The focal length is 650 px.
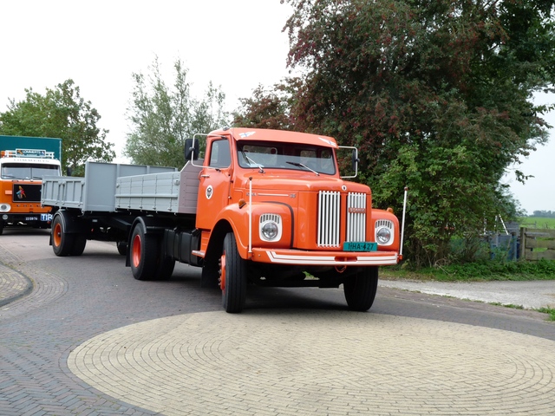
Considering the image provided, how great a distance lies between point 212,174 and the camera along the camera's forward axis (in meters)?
10.8

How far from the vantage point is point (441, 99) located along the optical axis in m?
16.0

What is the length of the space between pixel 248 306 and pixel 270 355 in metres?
3.36

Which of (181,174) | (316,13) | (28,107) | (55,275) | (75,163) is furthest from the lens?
(28,107)

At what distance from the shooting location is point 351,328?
8.54 m

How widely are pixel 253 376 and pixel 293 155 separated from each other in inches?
208

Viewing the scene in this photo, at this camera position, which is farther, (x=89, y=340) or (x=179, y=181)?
(x=179, y=181)

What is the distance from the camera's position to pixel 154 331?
7969 millimetres

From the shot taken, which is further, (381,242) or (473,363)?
(381,242)

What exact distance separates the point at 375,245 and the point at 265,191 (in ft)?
5.65

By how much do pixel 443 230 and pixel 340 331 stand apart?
8.14 m

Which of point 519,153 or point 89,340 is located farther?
point 519,153

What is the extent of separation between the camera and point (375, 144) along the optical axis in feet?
54.7

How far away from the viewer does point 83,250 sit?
18.5 meters

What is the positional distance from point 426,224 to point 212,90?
21900mm

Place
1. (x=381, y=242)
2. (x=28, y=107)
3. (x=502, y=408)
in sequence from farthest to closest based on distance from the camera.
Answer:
(x=28, y=107) > (x=381, y=242) > (x=502, y=408)

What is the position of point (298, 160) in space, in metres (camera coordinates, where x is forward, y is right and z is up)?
(10.62, 0.35, 0.77)

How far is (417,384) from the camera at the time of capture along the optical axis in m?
5.81

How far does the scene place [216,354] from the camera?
675cm

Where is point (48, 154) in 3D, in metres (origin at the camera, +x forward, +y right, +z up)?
(28.66, -10.01, 2.34)

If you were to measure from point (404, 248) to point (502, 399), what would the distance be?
11035 millimetres

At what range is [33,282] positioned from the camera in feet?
41.3

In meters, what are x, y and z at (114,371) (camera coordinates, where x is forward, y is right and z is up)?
(6.10, -1.52, -1.52)
